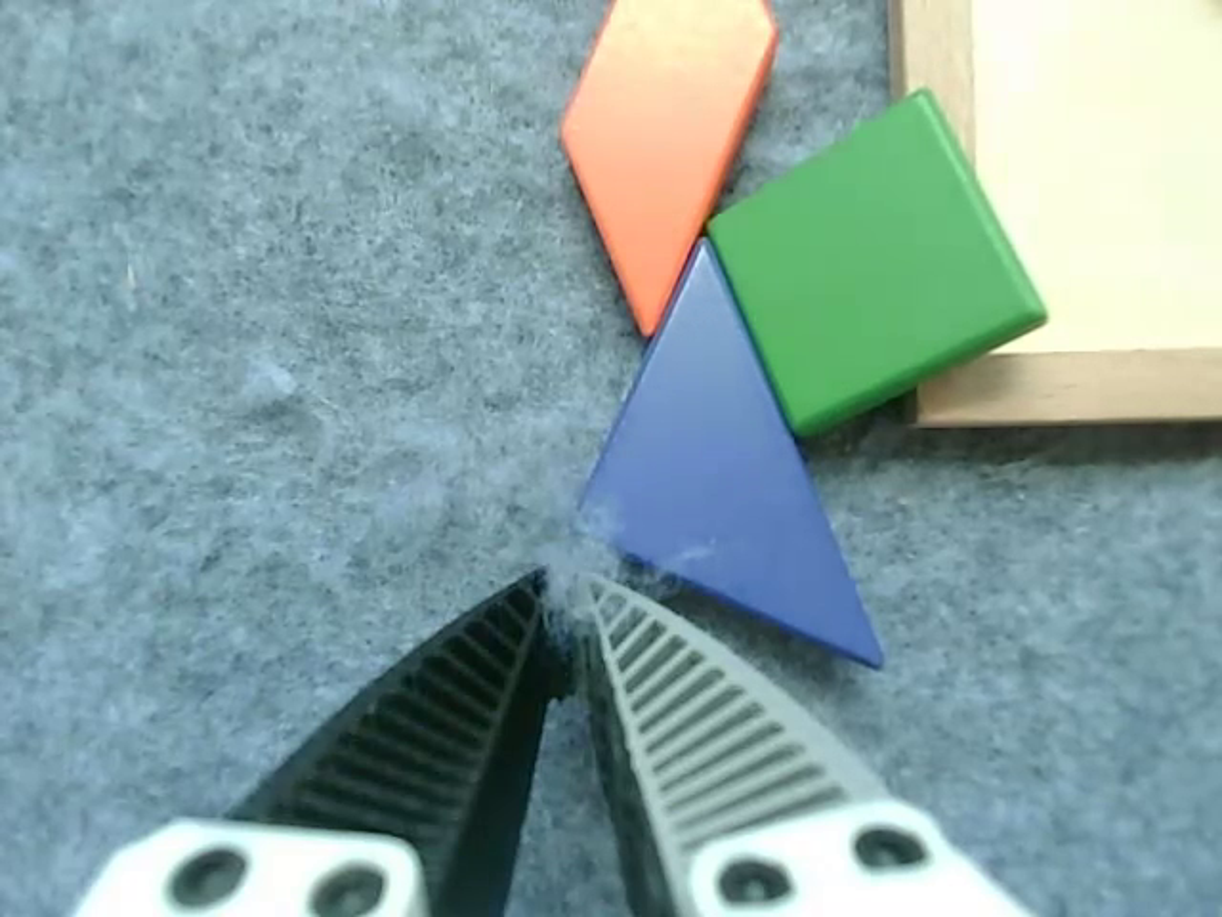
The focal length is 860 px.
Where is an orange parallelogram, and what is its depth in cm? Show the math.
Pixel: (667, 130)
Opposite edges: (566, 108), (726, 177)
Size in pixels = √((726 − 566)² + (177 − 108)²) = 174 px
True size ≈ 2.6 cm
Depth = focal length × true size ÷ size in pixels = 860 × 2.6 ÷ 174 = 12.9 cm
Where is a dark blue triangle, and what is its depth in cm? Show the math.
Pixel: (726, 480)
Opposite edges: (599, 536), (798, 450)
Size in pixels = √((798 − 599)² + (536 − 450)²) = 217 px
True size ≈ 3.0 cm
Depth = focal length × true size ÷ size in pixels = 860 × 3.0 ÷ 217 = 11.9 cm
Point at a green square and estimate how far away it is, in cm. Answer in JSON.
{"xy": [875, 264], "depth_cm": 11.6}
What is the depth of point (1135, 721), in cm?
12.5
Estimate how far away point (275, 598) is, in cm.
13.5
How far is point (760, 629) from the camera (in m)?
0.130
